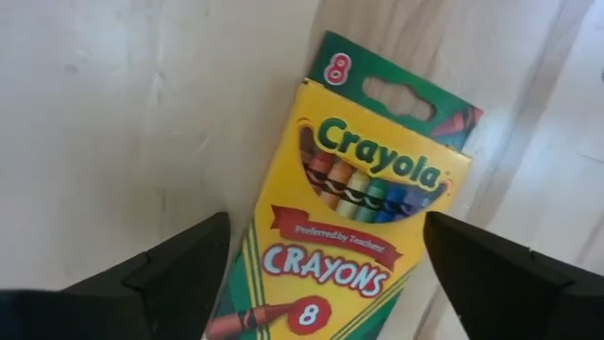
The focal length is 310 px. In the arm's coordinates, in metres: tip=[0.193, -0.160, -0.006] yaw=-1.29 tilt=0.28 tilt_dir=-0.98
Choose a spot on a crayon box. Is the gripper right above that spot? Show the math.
Crayon box: pixel (363, 212)
Spot straight below the gripper: (332, 226)
Error right in the image ≈ 0.010 m
Error up in the image ≈ 0.005 m
Image right, in the arm's axes = (cos(yaw), sin(yaw)) = (cos(-1.29), sin(-1.29)) = (0.277, -0.961)
Image up, in the arm's axes = (-sin(yaw), cos(yaw)) = (0.961, 0.277)
Move = error right × image right + error up × image up = 0.010 × (0.277, -0.961) + 0.005 × (0.961, 0.277) = (0.008, -0.008) m
Target = tip + move = (0.193, -0.160) + (0.008, -0.008) = (0.201, -0.168) m
Distance to move = √(0.008² + (-0.008)²) = 0.011 m
Lined up (within 0.02 m)? 0.011 < 0.02, so yes
